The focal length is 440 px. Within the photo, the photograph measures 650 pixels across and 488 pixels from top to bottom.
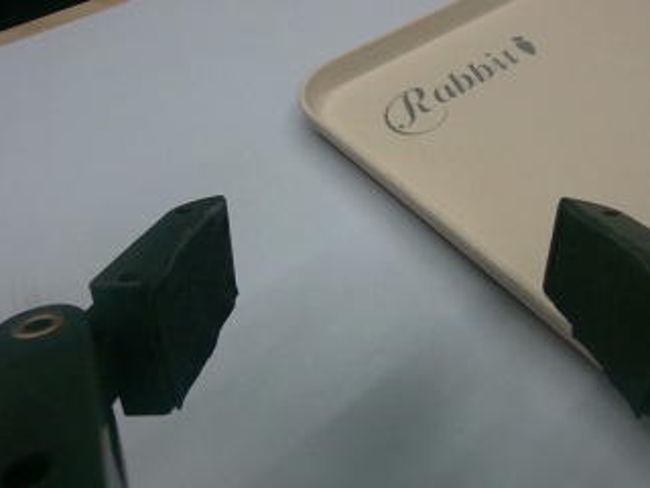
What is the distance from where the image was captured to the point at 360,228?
171 mm

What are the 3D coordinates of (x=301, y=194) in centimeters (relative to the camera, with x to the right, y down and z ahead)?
(-0.9, -2.1, 18.9)

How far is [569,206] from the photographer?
0.306ft

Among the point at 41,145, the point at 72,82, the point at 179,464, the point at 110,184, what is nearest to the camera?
the point at 179,464

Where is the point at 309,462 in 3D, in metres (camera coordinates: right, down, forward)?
(-0.004, 0.060, 0.121)

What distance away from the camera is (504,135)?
0.612ft

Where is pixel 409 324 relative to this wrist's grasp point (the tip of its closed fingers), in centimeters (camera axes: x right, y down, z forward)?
(1.4, 3.1, 3.5)

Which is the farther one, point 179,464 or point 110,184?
point 110,184

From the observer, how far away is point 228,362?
0.145m

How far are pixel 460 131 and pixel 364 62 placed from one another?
2.80 inches

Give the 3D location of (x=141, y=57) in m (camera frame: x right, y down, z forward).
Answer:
(-0.118, -0.121, 0.296)

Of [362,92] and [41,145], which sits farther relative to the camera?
[41,145]

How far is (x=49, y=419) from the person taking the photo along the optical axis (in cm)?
5.6

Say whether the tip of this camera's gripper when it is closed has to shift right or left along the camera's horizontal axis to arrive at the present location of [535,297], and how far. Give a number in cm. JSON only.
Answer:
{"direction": "right", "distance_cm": 5.0}

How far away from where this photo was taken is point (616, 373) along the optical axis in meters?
0.079

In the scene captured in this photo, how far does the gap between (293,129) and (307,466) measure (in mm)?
154

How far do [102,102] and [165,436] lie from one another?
0.209 metres

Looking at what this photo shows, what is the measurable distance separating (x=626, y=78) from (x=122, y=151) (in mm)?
250

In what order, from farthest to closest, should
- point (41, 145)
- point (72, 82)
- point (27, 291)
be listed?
1. point (72, 82)
2. point (41, 145)
3. point (27, 291)

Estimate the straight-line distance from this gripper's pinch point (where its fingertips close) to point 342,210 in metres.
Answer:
0.073

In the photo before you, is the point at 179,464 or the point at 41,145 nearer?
the point at 179,464

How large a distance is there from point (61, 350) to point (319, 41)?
0.823 ft

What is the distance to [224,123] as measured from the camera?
233mm

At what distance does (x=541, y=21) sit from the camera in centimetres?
24.1

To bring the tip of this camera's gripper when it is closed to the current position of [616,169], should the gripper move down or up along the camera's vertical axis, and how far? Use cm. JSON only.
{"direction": "up", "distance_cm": 2.5}

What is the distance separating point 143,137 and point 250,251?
4.24 inches

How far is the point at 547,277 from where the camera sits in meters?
0.102
